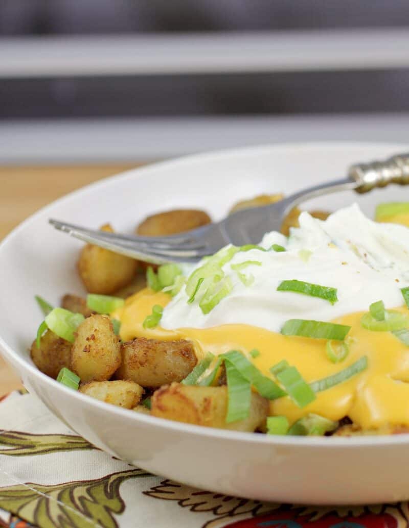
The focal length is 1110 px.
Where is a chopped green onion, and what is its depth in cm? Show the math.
Position in the image: (315, 329)
Opposite edges: (282, 326), (347, 332)
Size in pixels = √((347 − 282)² + (332 − 326)²) = 65 px
Real size ≈ 2.0 cm
Depth = focal length × real size / size in pixels = 1110 × 2.0 / 65 = 34.2 cm
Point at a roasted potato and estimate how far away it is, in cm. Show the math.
Position in the image: (205, 406)
Opposite edges: (152, 399), (266, 416)
Size in pixels = √((266 − 152)² + (416 − 399)²) = 115 px
Real size ≈ 3.2 cm
Depth = focal length × real size / size in pixels = 1110 × 3.2 / 115 = 30.9 cm
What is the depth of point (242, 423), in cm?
31.0
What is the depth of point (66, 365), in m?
0.374
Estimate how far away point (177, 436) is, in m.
0.290
